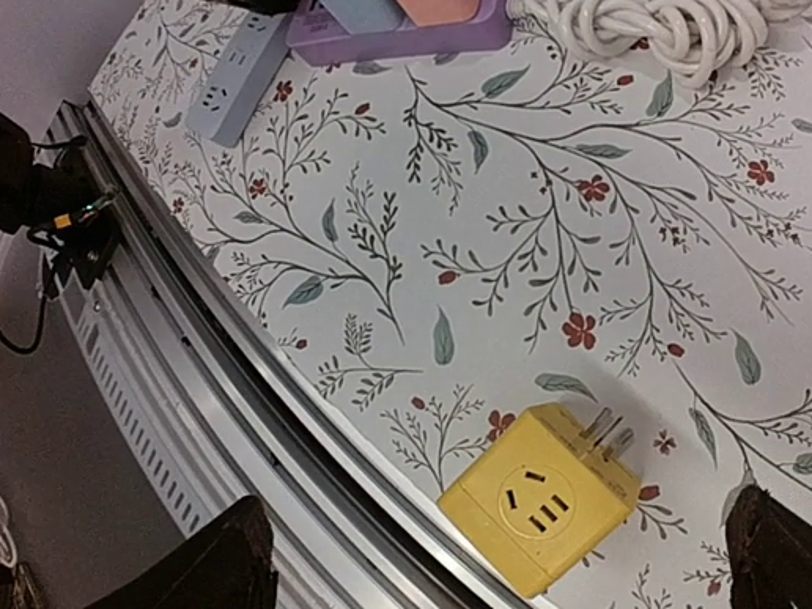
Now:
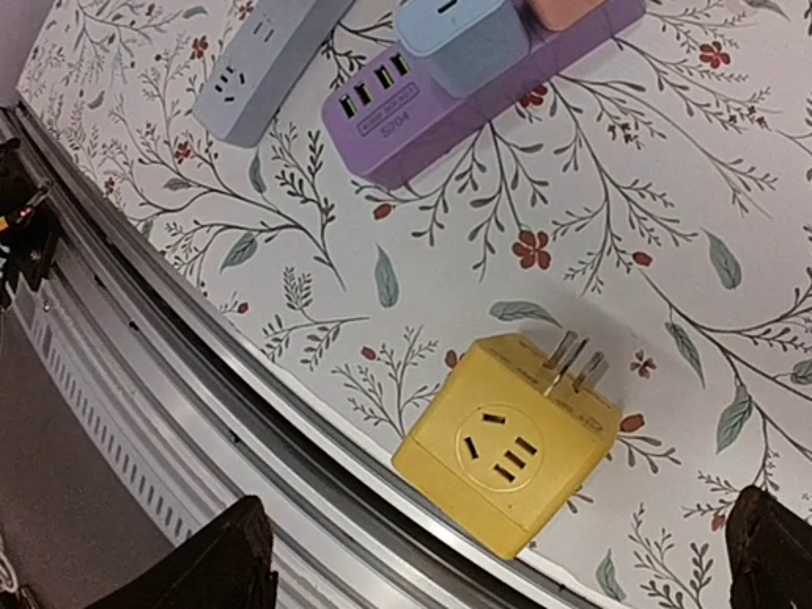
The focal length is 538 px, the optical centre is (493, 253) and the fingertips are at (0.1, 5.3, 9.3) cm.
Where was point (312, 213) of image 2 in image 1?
[380, 268]
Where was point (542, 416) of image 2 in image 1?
[577, 479]
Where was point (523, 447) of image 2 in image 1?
[557, 504]
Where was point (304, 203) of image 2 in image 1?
[373, 258]
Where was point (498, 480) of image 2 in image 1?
[531, 529]
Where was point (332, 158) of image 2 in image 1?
[405, 221]
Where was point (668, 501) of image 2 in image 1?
[671, 564]
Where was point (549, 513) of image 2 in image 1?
[571, 563]
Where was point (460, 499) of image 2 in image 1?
[494, 542]
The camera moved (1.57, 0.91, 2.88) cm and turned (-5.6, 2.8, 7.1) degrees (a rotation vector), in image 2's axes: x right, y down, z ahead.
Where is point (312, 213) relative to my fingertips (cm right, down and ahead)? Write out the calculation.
In image 1: (380, 268)
Lens distortion: too large to triangulate
Depth ≈ 27.4 cm
Right of the camera ≈ -9.6 cm
Down from the camera ≈ -2.1 cm
Offset = (right, down, depth) - fingertips = (-9.6, -2.1, 27.4) - (0.1, 5.3, 9.3) = (-9.7, -7.4, 18.1) cm
Would the fingertips close on that exact spot? no
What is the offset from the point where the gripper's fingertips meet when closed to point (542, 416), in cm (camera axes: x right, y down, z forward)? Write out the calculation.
In image 1: (577, 479)
Lens distortion: too large to triangulate
Depth ≈ 17.0 cm
Right of the camera ≈ 1.6 cm
Down from the camera ≈ 5.3 cm
Offset = (right, down, depth) - fingertips = (1.6, 5.3, 17.0) - (0.1, 5.3, 9.3) = (1.5, 0.0, 7.7) cm
Would the fingertips close on that exact spot? no
